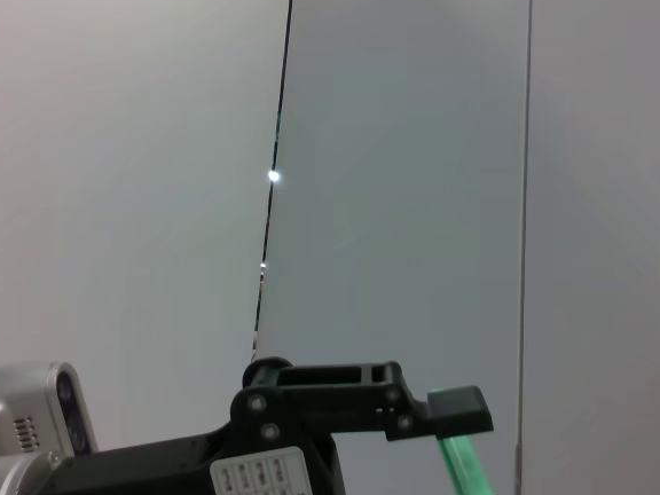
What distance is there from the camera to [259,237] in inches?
36.36

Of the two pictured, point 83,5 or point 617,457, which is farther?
point 83,5

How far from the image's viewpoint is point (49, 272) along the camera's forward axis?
755 mm

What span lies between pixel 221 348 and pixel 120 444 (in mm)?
160

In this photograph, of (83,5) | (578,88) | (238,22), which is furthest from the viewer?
(238,22)

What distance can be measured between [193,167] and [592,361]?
53.6cm

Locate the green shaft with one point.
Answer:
(468, 469)

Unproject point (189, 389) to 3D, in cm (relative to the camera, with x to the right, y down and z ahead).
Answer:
(-16.8, 17.0, 83.9)

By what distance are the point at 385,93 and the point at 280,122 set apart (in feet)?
0.703

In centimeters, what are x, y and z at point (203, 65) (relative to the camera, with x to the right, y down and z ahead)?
(-16.3, -23.4, 89.9)

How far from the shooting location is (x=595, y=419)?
52.8 cm

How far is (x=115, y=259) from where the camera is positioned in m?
0.799

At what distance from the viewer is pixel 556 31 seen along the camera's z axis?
0.627 m

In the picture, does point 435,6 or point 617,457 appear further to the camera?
point 435,6

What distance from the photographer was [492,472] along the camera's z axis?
1.935ft

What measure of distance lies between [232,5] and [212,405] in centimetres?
52.4

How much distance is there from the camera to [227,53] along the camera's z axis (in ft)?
3.031

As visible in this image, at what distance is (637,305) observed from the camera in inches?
20.50
